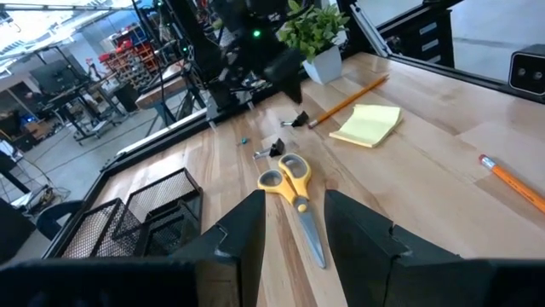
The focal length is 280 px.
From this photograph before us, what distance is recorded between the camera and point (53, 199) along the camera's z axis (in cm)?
341.8

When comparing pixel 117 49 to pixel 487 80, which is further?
pixel 117 49

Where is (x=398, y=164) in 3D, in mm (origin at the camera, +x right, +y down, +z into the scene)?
(147, 10, 326)

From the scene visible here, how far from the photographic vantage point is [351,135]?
1.325 ft

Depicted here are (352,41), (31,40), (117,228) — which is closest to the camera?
(117,228)

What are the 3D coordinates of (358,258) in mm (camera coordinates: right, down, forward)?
(23, 29, 77)

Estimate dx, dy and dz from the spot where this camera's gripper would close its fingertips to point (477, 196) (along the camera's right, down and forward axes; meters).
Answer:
(0.176, 0.018, 0.141)

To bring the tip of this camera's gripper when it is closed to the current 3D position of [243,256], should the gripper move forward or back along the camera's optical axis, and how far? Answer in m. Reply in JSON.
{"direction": "back", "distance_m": 0.049}

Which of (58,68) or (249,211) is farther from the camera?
(58,68)

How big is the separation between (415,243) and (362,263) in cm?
1.6

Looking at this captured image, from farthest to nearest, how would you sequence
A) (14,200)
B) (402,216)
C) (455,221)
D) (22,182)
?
(22,182) > (14,200) > (402,216) > (455,221)

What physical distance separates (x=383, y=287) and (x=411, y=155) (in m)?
0.300

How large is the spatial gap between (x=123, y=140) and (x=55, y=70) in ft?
6.075

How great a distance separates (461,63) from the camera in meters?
2.110

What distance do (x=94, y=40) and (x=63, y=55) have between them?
540mm

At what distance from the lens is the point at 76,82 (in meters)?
4.750

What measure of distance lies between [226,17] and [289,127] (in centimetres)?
22.2

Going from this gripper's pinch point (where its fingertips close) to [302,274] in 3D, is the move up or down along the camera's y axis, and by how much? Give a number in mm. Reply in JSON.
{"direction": "down", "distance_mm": 94}

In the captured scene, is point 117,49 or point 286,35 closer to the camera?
point 286,35

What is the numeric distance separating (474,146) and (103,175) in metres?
0.779

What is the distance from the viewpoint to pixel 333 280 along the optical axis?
24.5 centimetres

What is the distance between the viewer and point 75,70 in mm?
4656

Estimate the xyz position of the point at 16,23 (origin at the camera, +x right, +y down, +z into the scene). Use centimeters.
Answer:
(-398.5, -204.3, 423.3)

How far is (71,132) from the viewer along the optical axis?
5068 millimetres

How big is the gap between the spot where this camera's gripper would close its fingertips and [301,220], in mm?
216

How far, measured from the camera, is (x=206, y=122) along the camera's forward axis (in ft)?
2.325

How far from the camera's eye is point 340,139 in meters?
0.419
